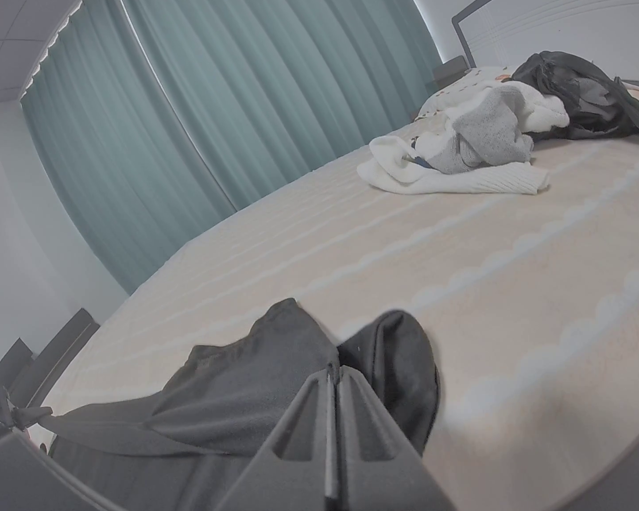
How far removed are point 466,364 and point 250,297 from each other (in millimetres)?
250

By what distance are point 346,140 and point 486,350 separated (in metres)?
1.50

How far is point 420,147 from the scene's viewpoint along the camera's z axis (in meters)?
0.32

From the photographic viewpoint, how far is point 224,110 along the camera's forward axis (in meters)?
1.25

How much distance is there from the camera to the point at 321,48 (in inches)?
43.42

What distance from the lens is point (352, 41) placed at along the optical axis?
3.591ft

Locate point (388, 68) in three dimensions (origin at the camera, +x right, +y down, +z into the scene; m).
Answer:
(0.430, -1.199, 1.183)

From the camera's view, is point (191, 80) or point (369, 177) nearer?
point (369, 177)

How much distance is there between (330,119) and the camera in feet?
4.30

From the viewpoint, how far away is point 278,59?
44.22 inches

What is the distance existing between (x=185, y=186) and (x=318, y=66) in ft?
3.93

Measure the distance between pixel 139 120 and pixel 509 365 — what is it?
2.02m

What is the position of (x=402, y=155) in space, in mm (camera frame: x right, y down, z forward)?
(124, -151, 316)

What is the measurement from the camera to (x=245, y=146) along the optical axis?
137.3 cm

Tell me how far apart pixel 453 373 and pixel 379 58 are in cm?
170.9

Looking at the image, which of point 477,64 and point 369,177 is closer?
point 369,177

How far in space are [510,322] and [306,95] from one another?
1.54 metres

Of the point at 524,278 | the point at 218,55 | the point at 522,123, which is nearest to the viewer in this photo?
the point at 524,278

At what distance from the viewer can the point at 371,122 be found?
1324 mm

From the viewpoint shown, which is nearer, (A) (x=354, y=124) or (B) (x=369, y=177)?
(B) (x=369, y=177)

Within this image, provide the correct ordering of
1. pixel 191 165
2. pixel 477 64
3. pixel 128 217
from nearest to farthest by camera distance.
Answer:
1. pixel 477 64
2. pixel 191 165
3. pixel 128 217

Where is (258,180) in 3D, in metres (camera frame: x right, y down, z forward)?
(-0.410, -0.505, 1.481)

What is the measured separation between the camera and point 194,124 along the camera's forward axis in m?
1.28
